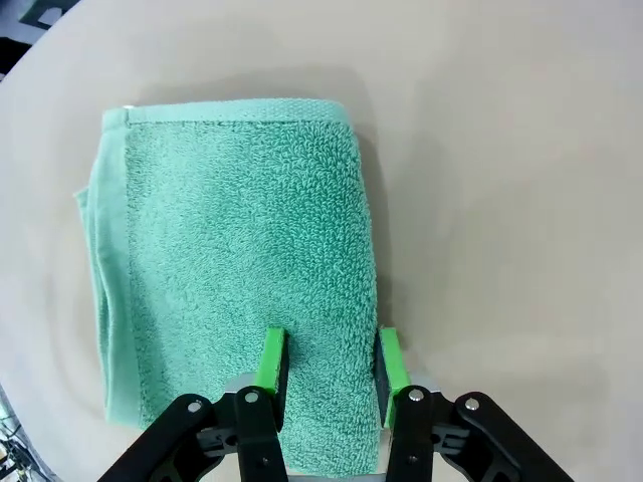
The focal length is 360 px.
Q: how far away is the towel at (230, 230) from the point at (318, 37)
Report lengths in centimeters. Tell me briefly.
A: Straight line: 8.9 centimetres.
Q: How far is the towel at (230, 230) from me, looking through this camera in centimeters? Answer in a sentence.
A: I'd say 14.2 centimetres.
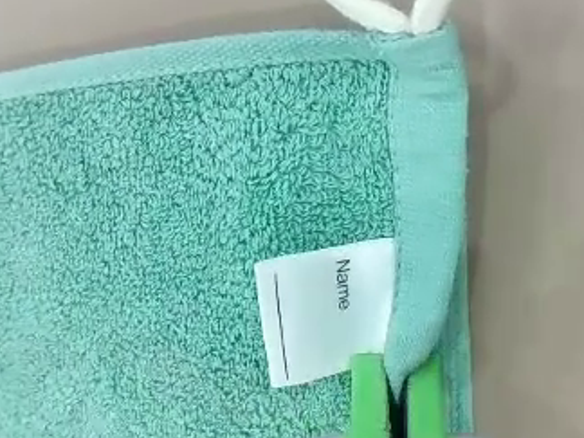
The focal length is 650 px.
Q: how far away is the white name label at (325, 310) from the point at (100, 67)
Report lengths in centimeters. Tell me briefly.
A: Straight line: 8.4 centimetres.
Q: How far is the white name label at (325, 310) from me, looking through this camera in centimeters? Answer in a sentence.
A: I'd say 14.1 centimetres.
